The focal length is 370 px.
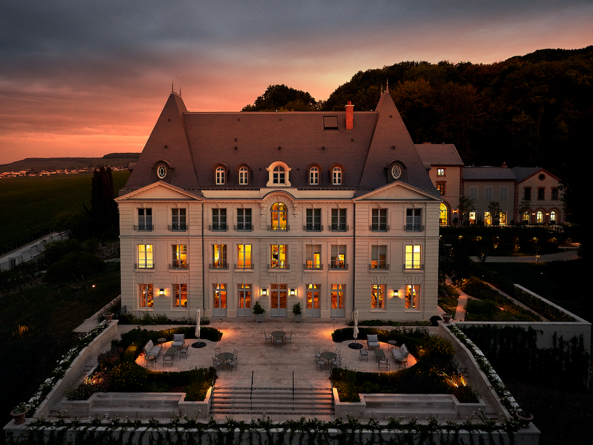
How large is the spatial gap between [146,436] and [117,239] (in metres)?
53.6

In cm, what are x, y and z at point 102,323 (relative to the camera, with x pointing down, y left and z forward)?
(738, 1421, 2686)

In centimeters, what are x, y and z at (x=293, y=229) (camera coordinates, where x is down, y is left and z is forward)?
(60, 27, 3097)

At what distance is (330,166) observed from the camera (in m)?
31.8

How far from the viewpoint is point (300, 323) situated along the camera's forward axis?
30.3 metres

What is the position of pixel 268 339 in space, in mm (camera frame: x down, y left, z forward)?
(8525, 2050, 26965)

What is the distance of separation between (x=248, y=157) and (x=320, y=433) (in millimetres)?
22956

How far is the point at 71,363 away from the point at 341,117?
95.0 feet

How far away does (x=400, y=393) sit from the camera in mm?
20434

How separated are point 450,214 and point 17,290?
5996 centimetres

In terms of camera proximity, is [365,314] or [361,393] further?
[365,314]

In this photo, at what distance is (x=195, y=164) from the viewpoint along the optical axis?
109 feet

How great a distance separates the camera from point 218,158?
3327 centimetres

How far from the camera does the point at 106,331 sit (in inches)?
1019

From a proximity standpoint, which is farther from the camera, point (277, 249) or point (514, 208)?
point (514, 208)

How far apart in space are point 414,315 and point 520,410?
1230 centimetres

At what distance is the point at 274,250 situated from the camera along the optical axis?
31.1 m

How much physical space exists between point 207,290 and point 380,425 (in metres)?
17.8

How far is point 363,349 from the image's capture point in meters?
25.6

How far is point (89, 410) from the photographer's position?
1925 cm

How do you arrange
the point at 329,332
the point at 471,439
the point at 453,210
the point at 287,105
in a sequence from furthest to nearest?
the point at 287,105
the point at 453,210
the point at 329,332
the point at 471,439

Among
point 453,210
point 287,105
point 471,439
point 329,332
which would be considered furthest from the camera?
point 287,105

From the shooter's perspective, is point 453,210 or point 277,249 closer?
point 277,249
